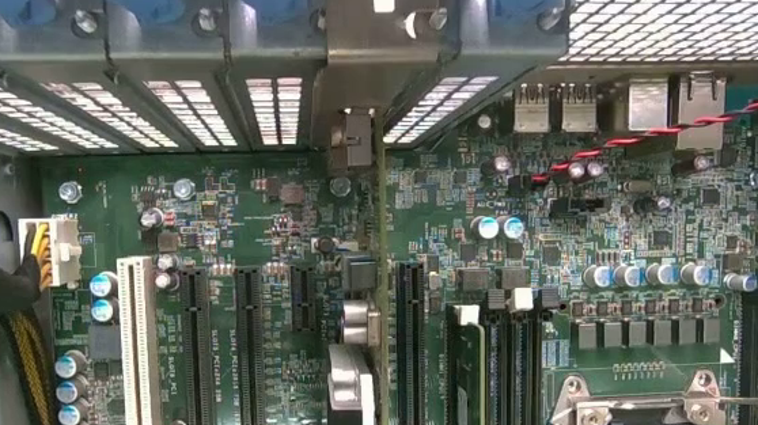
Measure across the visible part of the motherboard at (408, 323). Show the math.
Actual size ≈ 27.6 cm
Endpoints: (52, 304), (740, 342)
Apparent size = √((740 - 52)² + (342 - 304)²) = 689 px
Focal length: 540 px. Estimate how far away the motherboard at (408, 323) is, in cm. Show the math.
Depth = focal length × actual size / apparent size = 540 × 27.6 / 689 = 21.6 cm
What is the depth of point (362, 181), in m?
0.205
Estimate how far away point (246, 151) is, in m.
0.200
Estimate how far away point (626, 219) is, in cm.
21.3
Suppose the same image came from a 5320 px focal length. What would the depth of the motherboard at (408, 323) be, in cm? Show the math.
Depth = focal length × actual size / apparent size = 5320 × 27.6 / 689 = 213.1 cm
